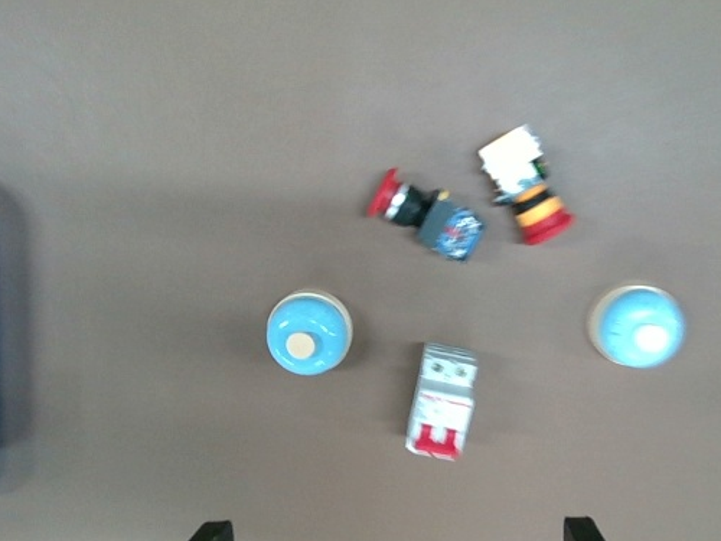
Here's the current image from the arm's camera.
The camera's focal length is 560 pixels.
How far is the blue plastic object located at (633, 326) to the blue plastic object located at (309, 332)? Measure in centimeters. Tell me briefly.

23.1 cm

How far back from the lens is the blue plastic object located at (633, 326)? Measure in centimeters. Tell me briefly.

39.7 cm, roughly.

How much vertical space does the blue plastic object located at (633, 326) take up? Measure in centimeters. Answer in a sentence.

It's 3.9 cm tall.

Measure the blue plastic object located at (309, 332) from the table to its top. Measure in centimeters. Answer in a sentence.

Its top is 4.3 cm up.

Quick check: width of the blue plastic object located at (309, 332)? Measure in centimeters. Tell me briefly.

Maybe 5.9 cm.

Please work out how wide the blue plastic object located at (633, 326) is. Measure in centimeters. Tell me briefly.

6.6 cm, roughly.

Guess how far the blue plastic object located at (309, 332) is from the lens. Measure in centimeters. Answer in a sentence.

It's 39.6 cm away.

